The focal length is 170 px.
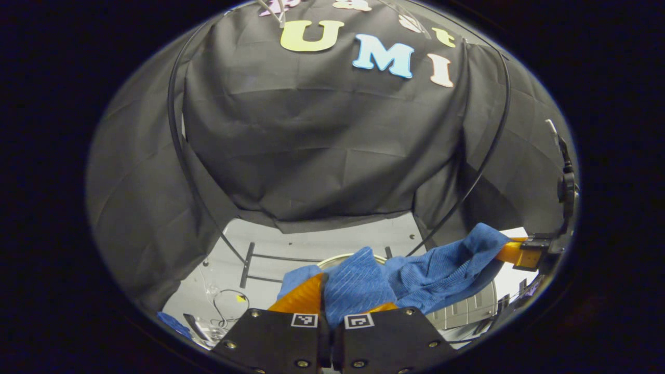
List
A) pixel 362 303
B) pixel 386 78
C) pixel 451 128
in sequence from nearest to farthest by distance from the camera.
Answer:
1. pixel 362 303
2. pixel 386 78
3. pixel 451 128

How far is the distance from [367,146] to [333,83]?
1.272 feet

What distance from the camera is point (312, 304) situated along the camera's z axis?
8.3cm

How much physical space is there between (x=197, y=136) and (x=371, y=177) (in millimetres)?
1009

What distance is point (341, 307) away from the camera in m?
0.080

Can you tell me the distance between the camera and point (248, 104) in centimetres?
58.5

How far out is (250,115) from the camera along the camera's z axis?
2.031ft

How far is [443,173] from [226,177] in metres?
1.386

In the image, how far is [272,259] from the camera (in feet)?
2.789

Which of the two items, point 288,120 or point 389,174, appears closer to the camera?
point 288,120

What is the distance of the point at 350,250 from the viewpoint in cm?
94.8

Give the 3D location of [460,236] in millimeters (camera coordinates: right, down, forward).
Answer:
(967, 400, 929)

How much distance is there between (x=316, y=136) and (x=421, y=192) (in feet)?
2.718

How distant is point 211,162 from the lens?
74.5cm

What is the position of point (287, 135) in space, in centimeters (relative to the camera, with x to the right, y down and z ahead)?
(-20.6, -28.5, 70.4)

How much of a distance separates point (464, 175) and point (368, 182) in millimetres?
646

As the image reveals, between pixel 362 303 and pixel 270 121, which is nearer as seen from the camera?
pixel 362 303

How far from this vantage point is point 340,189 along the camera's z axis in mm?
937

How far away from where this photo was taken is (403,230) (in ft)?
3.507

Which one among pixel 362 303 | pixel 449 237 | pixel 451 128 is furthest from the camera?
pixel 449 237

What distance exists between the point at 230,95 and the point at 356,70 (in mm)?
584

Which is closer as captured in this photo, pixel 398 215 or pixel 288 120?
pixel 288 120

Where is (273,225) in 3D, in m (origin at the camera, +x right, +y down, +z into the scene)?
(-0.400, 0.272, 1.040)
